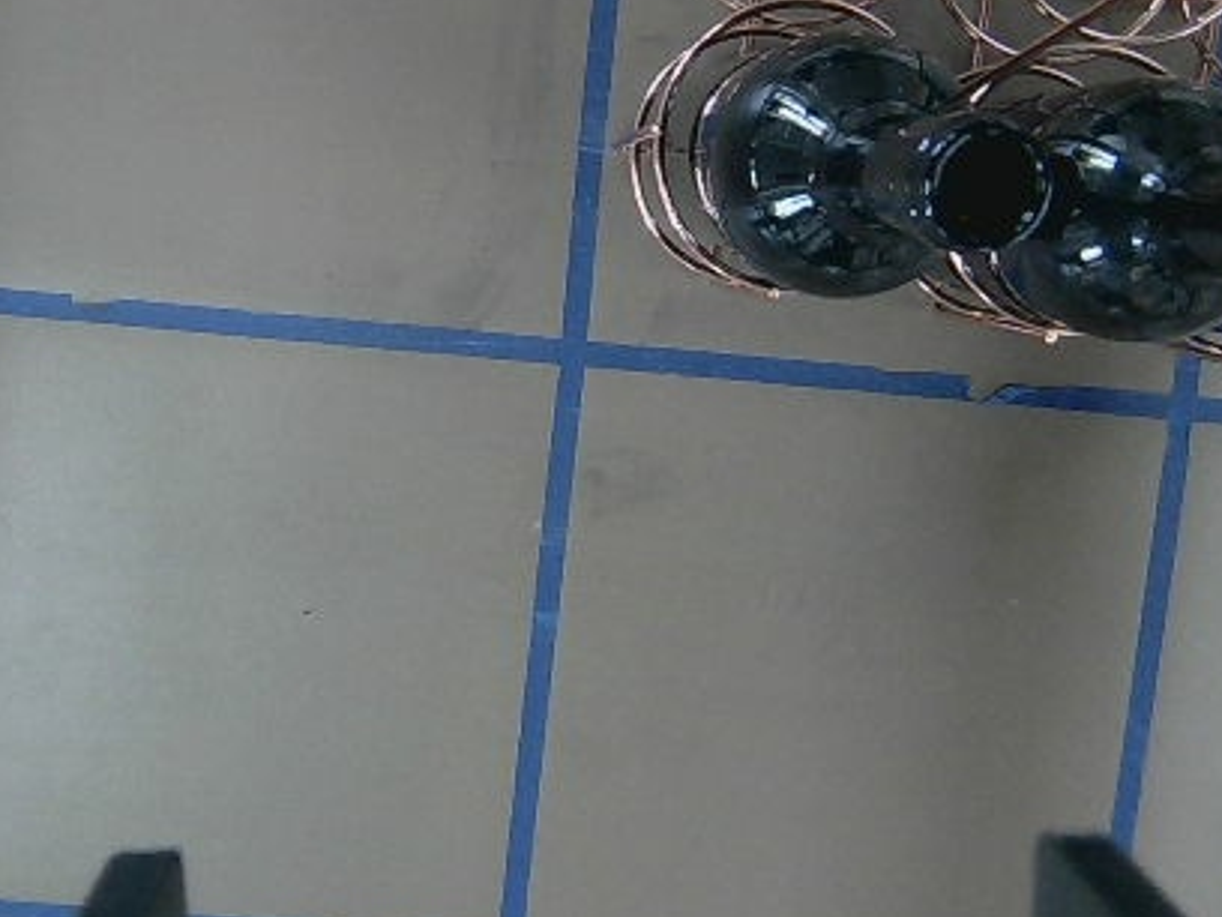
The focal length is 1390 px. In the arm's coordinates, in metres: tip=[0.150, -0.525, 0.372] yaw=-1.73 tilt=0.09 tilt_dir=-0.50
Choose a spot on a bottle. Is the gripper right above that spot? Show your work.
Bottle: at (840, 178)
Going straight down, the gripper lands at: (504, 483)
Offset right in the picture ≈ 0.078 m
Offset up in the picture ≈ 0.096 m
Picture right, in the arm's axes = (cos(yaw), sin(yaw)) = (cos(-1.73), sin(-1.73)) = (-0.159, -0.987)
Picture up, in the arm's axes = (-sin(yaw), cos(yaw)) = (0.987, -0.159)
Move = offset right · picture right + offset up · picture up = 0.078 · (-0.159, -0.987) + 0.096 · (0.987, -0.159) = (0.082, -0.092) m
Target = tip + move = (0.150, -0.525) + (0.082, -0.092) = (0.232, -0.617) m
Distance to move = √(0.082² + (-0.092)²) = 0.123 m
Lined up (within 0.02 m)? 0.123 ≥ 0.02, so no
